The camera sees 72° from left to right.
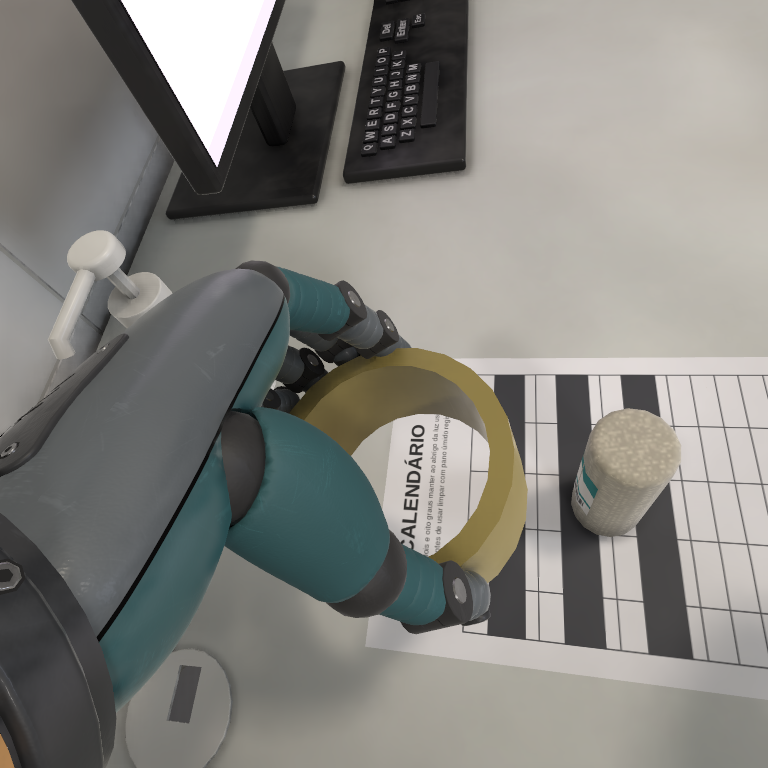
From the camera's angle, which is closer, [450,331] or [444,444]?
[444,444]

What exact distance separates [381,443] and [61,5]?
1.674 feet

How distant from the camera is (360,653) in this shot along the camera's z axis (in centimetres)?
32.7

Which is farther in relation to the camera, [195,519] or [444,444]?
[444,444]

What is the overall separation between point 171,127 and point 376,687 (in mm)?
350

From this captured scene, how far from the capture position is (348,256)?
49.5 centimetres

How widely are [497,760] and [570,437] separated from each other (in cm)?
19.7

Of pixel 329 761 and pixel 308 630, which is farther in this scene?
pixel 308 630

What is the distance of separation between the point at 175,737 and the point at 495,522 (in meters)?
0.286

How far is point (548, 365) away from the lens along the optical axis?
0.395 m

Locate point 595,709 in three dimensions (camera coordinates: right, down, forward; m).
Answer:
(0.116, 0.178, 0.288)

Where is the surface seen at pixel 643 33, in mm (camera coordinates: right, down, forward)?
(278, -376, 564)

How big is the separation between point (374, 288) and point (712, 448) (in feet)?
0.937

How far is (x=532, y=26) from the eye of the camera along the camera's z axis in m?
0.613

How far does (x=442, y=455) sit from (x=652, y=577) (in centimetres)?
14.9

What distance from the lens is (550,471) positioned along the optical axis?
1.169 feet

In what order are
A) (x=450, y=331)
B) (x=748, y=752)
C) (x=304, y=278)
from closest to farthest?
(x=304, y=278) → (x=748, y=752) → (x=450, y=331)

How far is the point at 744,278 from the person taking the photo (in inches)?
15.61

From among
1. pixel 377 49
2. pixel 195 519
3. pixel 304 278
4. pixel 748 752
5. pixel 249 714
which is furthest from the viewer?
pixel 377 49

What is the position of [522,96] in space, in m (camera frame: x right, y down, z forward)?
(0.146, -0.303, 0.555)

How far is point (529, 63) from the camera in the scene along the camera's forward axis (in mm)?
580

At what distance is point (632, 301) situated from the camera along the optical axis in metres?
0.407

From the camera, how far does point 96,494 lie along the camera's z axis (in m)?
0.074
